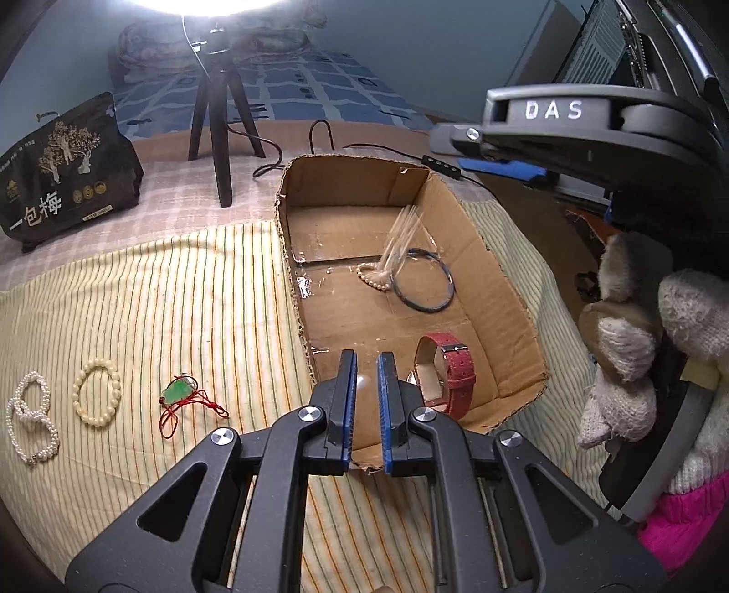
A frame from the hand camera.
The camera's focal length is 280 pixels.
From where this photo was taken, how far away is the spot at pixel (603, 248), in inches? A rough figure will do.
The spot at pixel (603, 248) sits 44 inches from the camera.
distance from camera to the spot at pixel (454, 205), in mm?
Seen from the camera, the spot at pixel (454, 205) lies at a depth of 277 millimetres.
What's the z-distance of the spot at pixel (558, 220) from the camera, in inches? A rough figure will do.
The distance from the camera to the spot at pixel (558, 220) is 49 inches.
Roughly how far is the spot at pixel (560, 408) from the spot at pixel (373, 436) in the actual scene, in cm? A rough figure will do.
From the spot at pixel (560, 408) to the spot at pixel (373, 436) it is 22 centimetres.
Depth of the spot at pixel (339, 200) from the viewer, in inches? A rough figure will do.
From the lens, the spot at pixel (339, 200) is about 12 inches away.
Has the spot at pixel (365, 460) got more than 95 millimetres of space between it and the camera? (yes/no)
Yes.
